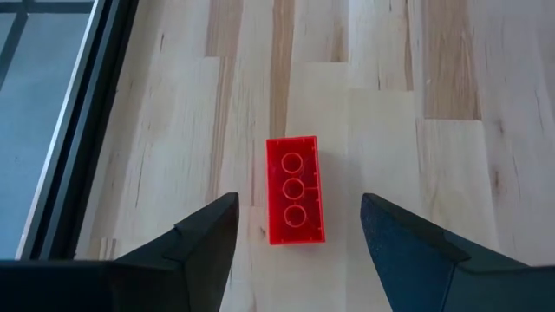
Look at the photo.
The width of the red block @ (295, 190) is 31mm.
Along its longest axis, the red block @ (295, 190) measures 63mm.
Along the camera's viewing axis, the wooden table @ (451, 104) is 197mm out.
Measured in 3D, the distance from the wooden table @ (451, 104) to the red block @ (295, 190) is 129mm.
